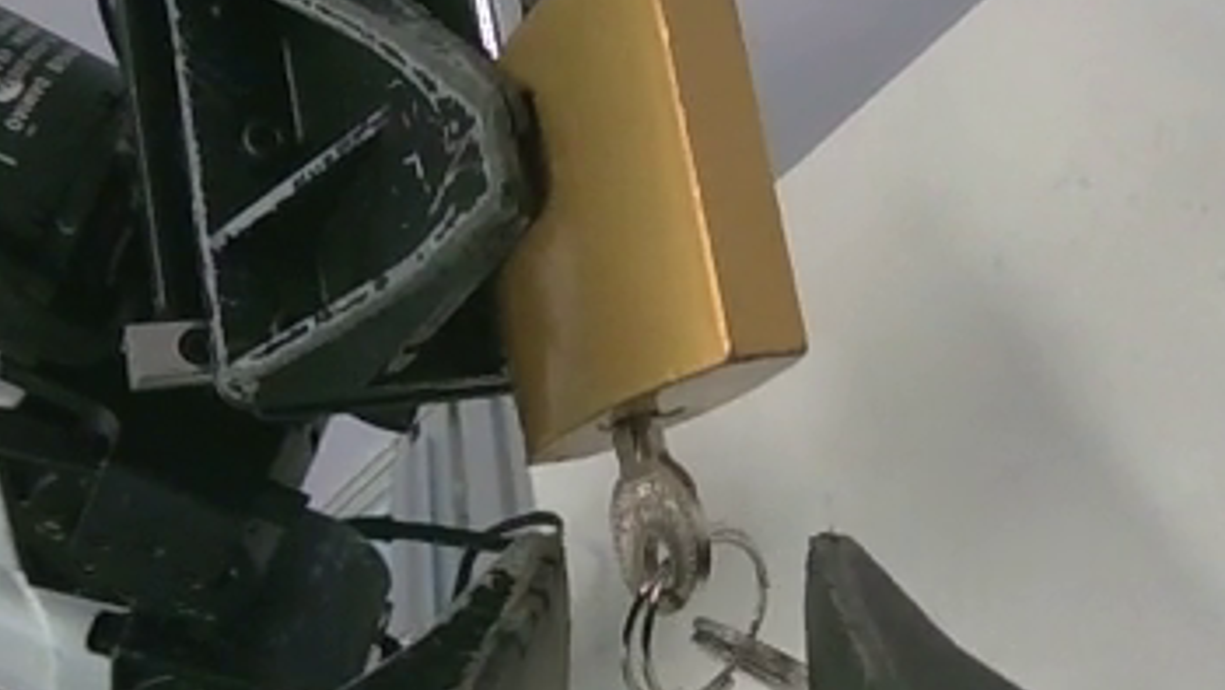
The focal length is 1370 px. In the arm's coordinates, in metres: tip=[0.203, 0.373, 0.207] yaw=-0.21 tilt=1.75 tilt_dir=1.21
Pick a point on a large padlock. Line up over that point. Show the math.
Large padlock: pixel (645, 285)
Going straight down, the gripper lands at: (688, 563)
Error right in the picture ~ 0.017 m (measured in the arm's xy plane; from this camera angle, the point appears left of the landing spot)
Error up in the picture ~ 0.005 m
Picture right, in the arm's axes = (cos(yaw), sin(yaw)) = (cos(-0.21), sin(-0.21)) = (0.978, -0.208)
Picture up, in the arm's axes = (-sin(yaw), cos(yaw)) = (0.208, 0.978)
Move = error right * picture right + error up * picture up = 0.017 * (0.978, -0.208) + 0.005 * (0.208, 0.978) = (0.018, 0.001) m
Goal = tip + move = (0.203, 0.373) + (0.018, 0.001) = (0.221, 0.374) m
Distance to move = sqrt(0.018**2 + 0.001**2) = 0.018 m
Lined up before moving (within 0.02 m)? 0.018 < 0.02, so yes
